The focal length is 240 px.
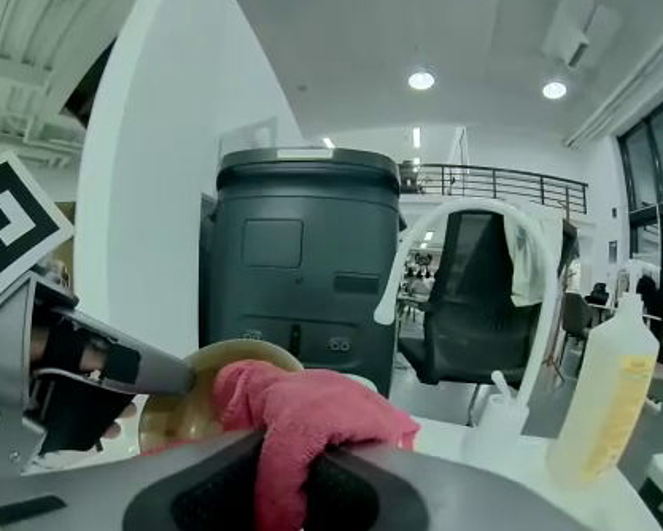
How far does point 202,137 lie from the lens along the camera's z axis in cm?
56.9

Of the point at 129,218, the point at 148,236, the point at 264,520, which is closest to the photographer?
the point at 264,520

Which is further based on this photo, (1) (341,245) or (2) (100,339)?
(1) (341,245)

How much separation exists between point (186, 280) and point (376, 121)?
6.53 metres

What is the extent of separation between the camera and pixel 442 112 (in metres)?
5.27

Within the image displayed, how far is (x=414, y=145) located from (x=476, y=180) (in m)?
1.66

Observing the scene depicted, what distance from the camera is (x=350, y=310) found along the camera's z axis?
0.62 m

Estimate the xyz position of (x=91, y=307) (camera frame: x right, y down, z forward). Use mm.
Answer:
(-509, 71, 352)

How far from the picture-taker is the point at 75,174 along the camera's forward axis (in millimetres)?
2266

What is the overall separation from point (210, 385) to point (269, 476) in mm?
115

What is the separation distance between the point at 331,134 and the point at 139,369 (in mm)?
6684

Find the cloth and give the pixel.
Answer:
(298, 407)

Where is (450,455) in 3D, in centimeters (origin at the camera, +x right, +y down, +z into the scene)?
(19.5, 27.2, 28.7)

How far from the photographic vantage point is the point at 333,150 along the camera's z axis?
57.3 cm

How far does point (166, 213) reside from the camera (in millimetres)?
470

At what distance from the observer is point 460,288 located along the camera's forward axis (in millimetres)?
815

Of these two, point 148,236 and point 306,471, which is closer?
point 306,471

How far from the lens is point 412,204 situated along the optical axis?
525.2cm
